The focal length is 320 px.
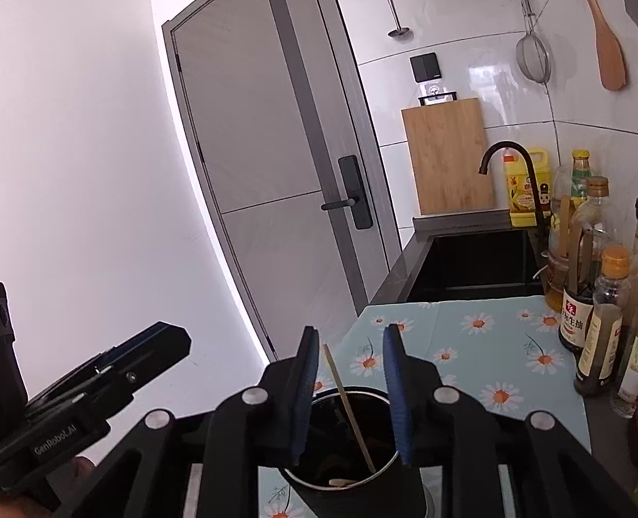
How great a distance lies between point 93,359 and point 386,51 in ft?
3.584

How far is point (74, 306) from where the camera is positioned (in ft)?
3.306

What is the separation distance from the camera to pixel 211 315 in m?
1.597

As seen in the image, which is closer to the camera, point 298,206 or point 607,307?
point 607,307

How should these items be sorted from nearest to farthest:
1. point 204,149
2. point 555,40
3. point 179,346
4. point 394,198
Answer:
point 179,346, point 555,40, point 394,198, point 204,149

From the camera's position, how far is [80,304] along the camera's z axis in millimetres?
1034

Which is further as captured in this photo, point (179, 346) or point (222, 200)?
point (222, 200)

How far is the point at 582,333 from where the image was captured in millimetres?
339

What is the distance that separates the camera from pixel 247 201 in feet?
4.741

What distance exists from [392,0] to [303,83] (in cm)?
45.9

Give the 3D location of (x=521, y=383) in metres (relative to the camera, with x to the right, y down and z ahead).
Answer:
(0.277, 0.176, 0.360)

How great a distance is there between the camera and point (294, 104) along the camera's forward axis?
114.0 cm

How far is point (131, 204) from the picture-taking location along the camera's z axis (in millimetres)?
1257

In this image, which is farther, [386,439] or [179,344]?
[386,439]

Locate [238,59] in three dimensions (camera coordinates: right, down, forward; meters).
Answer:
(-0.360, -0.842, 1.157)

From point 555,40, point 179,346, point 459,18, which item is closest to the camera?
point 179,346

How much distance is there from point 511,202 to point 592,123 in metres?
0.453

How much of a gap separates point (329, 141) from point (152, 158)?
85.9 cm

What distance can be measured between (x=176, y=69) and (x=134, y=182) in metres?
0.611

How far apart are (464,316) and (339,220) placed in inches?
30.44

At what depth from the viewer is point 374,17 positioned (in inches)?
33.07

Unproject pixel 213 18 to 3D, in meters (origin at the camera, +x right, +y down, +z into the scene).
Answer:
(-0.513, -1.085, 1.112)

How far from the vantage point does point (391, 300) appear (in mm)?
704
